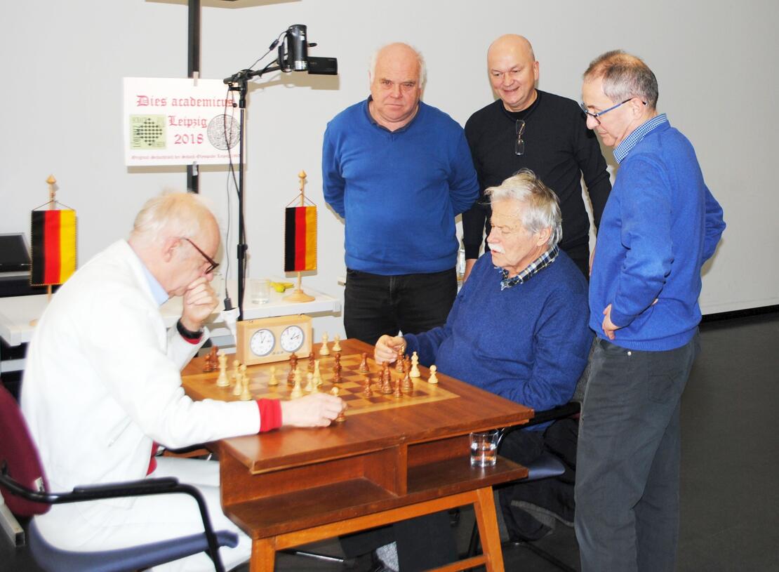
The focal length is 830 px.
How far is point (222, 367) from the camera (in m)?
2.31
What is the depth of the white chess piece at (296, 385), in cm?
218.0
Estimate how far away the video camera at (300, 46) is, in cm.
302.7
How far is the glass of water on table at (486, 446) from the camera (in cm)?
222.9
